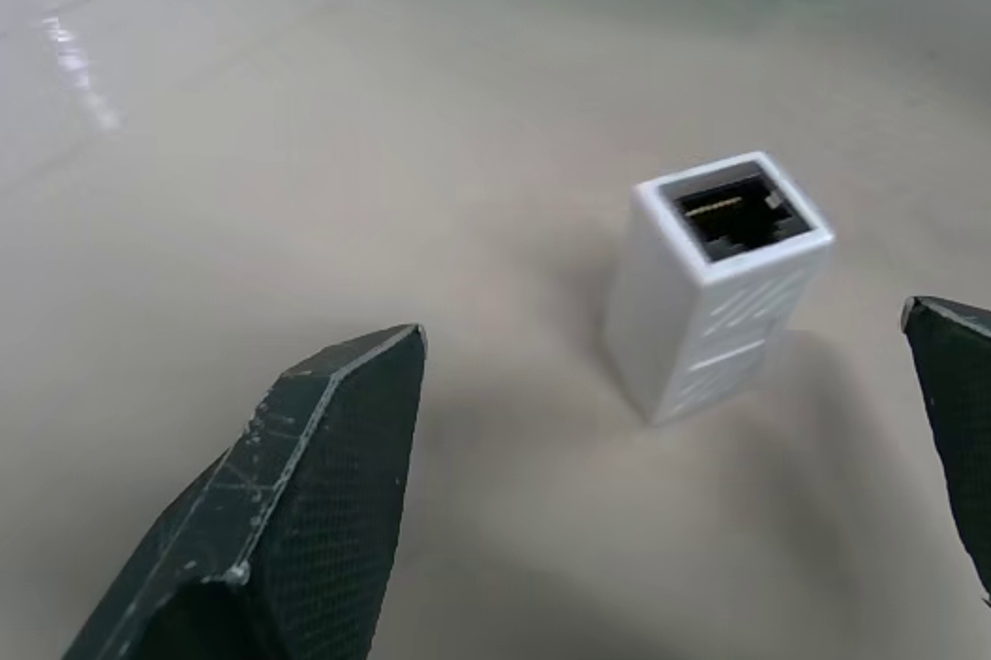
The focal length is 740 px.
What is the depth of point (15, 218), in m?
0.125
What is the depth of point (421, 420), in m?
0.105
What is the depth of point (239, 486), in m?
0.062
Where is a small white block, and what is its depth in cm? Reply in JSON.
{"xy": [725, 248], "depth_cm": 9.3}
